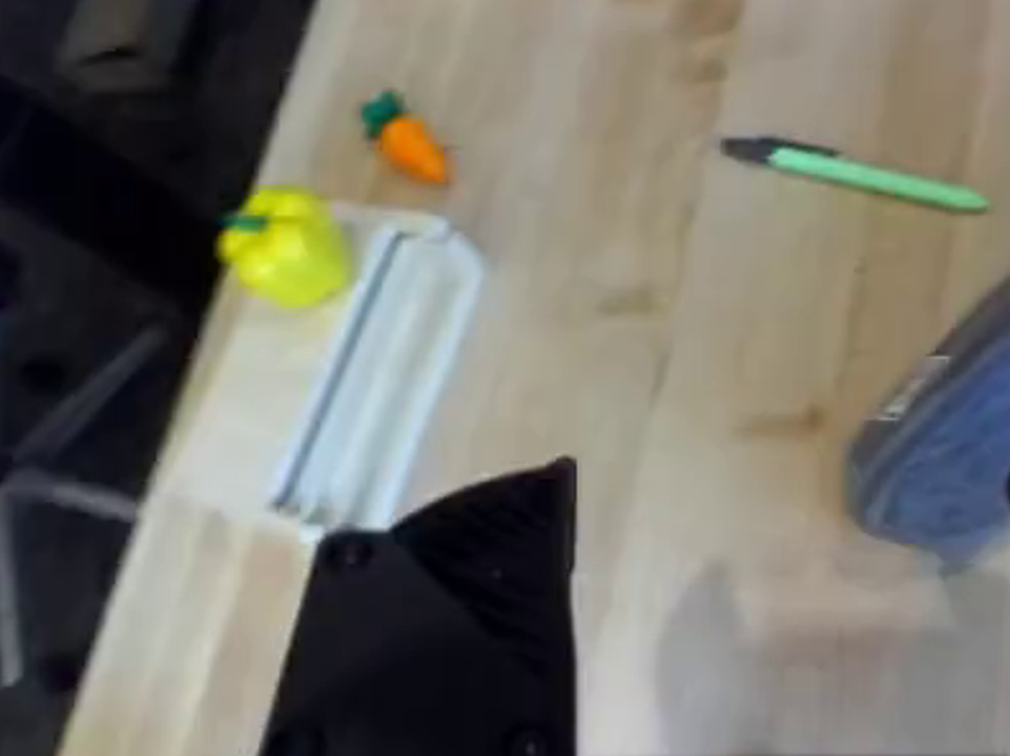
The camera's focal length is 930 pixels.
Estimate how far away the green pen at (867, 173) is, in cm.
49.6
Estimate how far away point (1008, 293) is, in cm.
39.0
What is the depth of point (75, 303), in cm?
189.9
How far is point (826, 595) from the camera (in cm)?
44.5
